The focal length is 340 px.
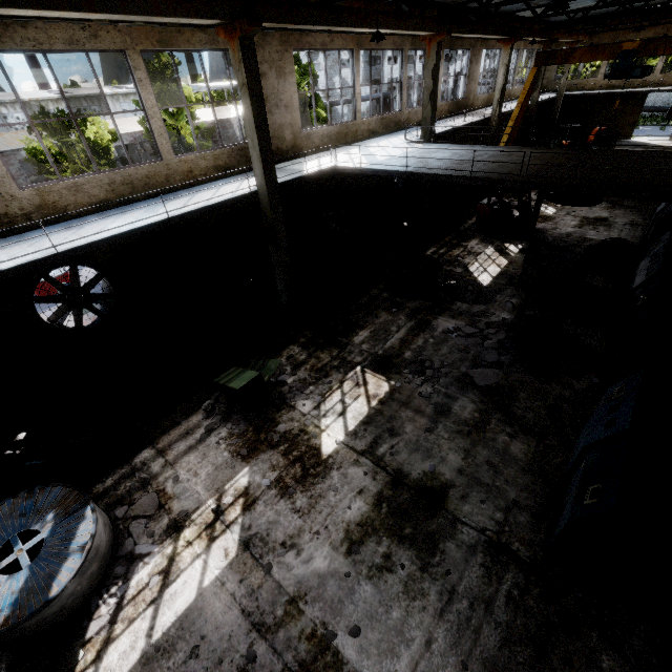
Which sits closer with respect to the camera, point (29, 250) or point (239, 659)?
point (239, 659)

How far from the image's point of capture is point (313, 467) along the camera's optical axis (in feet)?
23.5

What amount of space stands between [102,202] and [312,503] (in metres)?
9.83

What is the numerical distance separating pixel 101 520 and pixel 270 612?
3335mm

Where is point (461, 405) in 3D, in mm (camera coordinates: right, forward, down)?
(3055, 8180, 1700)

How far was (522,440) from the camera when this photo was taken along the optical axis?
7297 millimetres

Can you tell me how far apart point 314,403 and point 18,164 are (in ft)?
94.6

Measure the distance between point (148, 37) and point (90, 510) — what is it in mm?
11563

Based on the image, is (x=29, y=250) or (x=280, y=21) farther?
(x=280, y=21)

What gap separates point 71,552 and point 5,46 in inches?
406

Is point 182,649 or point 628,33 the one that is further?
point 628,33

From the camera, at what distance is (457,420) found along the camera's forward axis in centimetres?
784

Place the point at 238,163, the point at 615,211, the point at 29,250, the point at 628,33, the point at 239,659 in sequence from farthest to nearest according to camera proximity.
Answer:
1. the point at 628,33
2. the point at 615,211
3. the point at 238,163
4. the point at 29,250
5. the point at 239,659

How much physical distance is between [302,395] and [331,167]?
28.2 feet

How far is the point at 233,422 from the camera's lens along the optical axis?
27.1 ft

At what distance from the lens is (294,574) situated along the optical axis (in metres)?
5.61

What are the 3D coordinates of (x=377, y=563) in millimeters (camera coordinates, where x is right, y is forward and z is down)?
(698, 5652, 3824)

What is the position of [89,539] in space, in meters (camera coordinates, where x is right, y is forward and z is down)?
(-3.96, 5.40, 3.27)

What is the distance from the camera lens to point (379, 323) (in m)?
11.2

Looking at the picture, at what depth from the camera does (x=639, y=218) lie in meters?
16.6

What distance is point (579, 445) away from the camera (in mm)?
6422

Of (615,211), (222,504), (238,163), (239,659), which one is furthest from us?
(615,211)

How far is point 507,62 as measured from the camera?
768 inches
